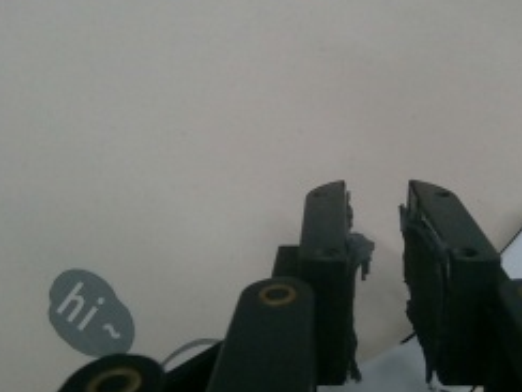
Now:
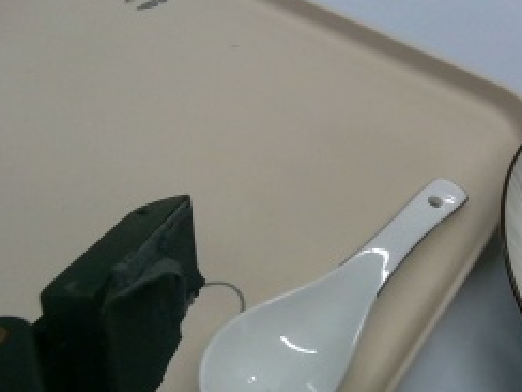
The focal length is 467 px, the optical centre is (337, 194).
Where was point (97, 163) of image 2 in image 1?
[53, 131]
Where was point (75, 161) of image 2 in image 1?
[25, 126]
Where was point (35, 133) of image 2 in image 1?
out of view
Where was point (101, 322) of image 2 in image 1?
on the gripper
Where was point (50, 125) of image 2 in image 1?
out of view
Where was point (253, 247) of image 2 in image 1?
hidden
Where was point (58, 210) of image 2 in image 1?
out of view
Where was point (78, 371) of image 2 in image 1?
on the gripper
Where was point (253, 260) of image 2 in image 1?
hidden
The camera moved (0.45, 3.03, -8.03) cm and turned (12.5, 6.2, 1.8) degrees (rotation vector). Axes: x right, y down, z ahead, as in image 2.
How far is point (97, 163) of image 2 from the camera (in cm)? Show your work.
Match in image 1: (53, 131)
Lens distortion: small
Without the rotation = (53, 131) rotated by (-12.5, -6.2, -1.8) degrees = (-21, 243)
Disparity in x = -21 - 97 = -118 px
Pixels from centre = -21 - 337 = -358 px
Depth = (focal length * move right - pixels from centre * move ahead) / disparity = (467 * 0.45 - (-358) * (-8.03)) / (-118) = (210.15 - 2874.74) / (-118) = -2664.59 / (-118) = 22.6 cm
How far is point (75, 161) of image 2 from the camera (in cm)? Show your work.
Match in image 1: (25, 126)
Lens distortion: small
Without the rotation = (25, 126) rotated by (-12.5, -6.2, -1.8) degrees = (-52, 239)
Disparity in x = -52 - 75 = -127 px
Pixels from centre = -52 - 337 = -389 px
Depth = (focal length * move right - pixels from centre * move ahead) / disparity = (467 * 0.45 - (-389) * (-8.03)) / (-127) = (210.15 - 3123.67) / (-127) = -2913.52 / (-127) = 22.9 cm
